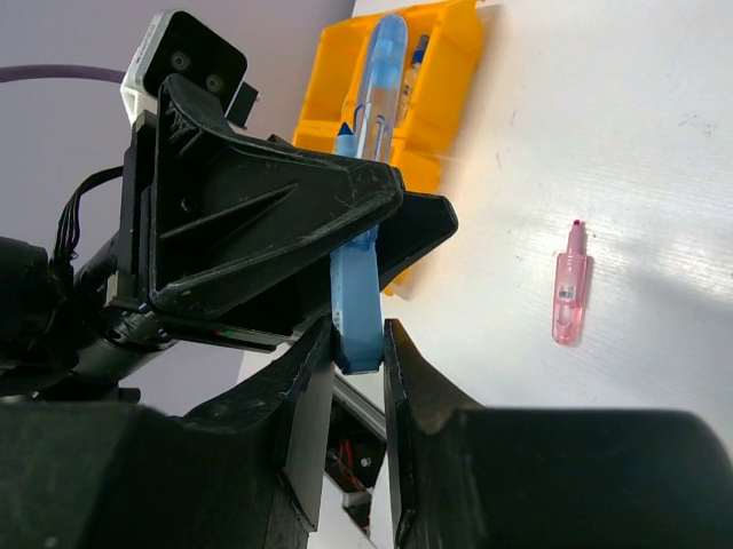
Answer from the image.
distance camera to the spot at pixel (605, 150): 15.9 inches
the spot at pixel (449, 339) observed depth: 20.1 inches
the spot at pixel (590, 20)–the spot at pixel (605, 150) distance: 5.3 inches
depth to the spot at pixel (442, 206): 5.3 inches
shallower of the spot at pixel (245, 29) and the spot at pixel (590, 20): the spot at pixel (590, 20)
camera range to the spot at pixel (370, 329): 5.0 inches
